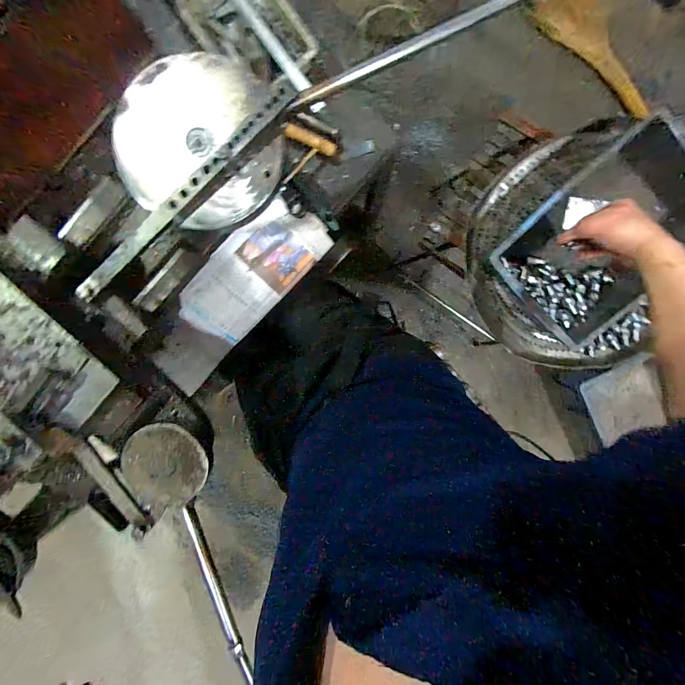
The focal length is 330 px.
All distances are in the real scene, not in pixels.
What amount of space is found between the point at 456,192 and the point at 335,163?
22.2 centimetres

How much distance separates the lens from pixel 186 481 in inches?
15.70

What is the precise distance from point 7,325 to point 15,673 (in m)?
0.63

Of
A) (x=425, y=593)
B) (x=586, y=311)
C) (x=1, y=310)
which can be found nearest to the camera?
(x=1, y=310)

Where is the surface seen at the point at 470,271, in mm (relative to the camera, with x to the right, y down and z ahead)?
(228, -126, 589)

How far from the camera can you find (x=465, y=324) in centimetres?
60.9

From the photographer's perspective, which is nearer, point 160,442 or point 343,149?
point 160,442

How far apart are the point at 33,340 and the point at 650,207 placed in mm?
887

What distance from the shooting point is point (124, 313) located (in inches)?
15.81

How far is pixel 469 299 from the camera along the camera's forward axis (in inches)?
23.66

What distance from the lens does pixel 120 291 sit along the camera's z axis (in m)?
0.40

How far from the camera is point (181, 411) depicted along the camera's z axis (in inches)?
16.36

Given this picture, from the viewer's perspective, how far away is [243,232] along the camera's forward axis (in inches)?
19.36

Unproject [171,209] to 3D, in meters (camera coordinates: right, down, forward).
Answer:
(-0.196, -0.152, 0.379)

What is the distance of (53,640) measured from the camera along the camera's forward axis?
0.59 metres

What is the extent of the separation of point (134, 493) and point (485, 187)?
0.68 meters

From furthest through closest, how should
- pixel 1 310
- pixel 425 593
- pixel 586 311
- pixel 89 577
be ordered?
pixel 89 577 → pixel 586 311 → pixel 425 593 → pixel 1 310

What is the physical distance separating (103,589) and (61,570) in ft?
0.32

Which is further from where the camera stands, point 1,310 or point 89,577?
point 89,577

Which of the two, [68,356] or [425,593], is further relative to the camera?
[425,593]

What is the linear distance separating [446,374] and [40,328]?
22.78 inches

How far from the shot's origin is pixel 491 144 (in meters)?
0.57

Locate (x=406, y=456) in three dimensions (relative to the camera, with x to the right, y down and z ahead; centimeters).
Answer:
(11.3, 20.2, 58.7)
